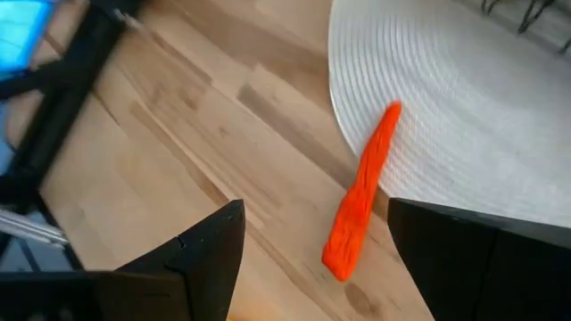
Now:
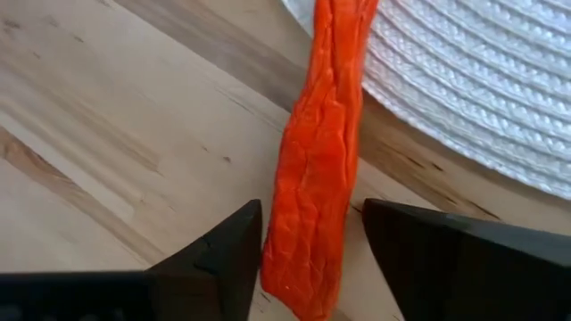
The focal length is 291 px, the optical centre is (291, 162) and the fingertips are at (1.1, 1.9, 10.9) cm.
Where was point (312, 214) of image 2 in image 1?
[348, 234]
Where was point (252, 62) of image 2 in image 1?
[328, 163]
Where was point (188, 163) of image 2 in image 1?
[296, 207]
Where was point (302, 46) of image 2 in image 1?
[351, 160]
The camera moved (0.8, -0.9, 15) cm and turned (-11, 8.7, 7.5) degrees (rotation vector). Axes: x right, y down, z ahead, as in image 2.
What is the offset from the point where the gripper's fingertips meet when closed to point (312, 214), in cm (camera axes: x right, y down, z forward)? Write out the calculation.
In image 1: (348, 234)
Lens distortion: small
Without the rotation = (348, 234) rotated by (11, -8.7, -7.5) degrees = (307, 171)
Disparity in y = 171 - 214 = -43 px
Pixels from centre = 171 - 162 = 9 px
Depth = (focal length * move down - pixels from centre * move ahead) / disparity = (291 * (-0.9) - 9 * 15) / (-43) = (-261.9 - 135) / (-43) = -396.9 / (-43) = 9.2 cm
Right of the camera = (x - centre x) * depth / focal length = (312 - 291) * 9.2 / 291 = 0.7 cm
Down from the camera = (y - centre y) * depth / focal length = (214 - 162) * 9.2 / 291 = 1.6 cm
From the fingertips = (right, down, depth) - fingertips = (0.7, 1.6, 9.2) - (1.1, 1.9, 10.9) = (-0.4, -0.3, -1.7) cm
Would closing now pinch that exact spot? yes
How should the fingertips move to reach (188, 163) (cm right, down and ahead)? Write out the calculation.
In image 1: (296, 207)
Lens distortion: small
Without the rotation = (296, 207) rotated by (11, -8.7, -7.5) degrees = (254, 153)
Disparity in x = 254 - 188 = 66 px
Pixels from centre = 254 - 291 = -37 px
Depth = (focal length * move right - pixels from centre * move ahead) / disparity = (291 * 0.8 - (-37) * 15) / 66 = (232.8 - (-555)) / 66 = 787.8 / 66 = 11.9 cm
Right of the camera = (x - centre x) * depth / focal length = (188 - 291) * 11.9 / 291 = -4.2 cm
Down from the camera = (y - centre y) * depth / focal length = (163 - 162) * 11.9 / 291 = 0.0 cm
From the fingertips = (right, down, depth) - fingertips = (-4.2, 0.0, 11.9) - (1.1, 1.9, 10.9) = (-5.3, -1.9, 1.0) cm
Would closing now pinch that exact spot? no
